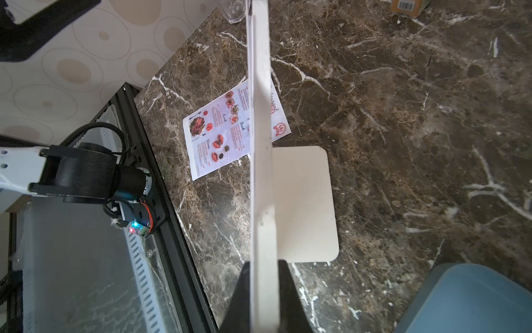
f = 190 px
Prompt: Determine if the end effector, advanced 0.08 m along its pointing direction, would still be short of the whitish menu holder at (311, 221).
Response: yes

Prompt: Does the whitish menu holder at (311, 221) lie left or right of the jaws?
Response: right

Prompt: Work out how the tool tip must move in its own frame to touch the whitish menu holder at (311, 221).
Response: 0.063 m to the right, 0.092 m down, 0.137 m forward

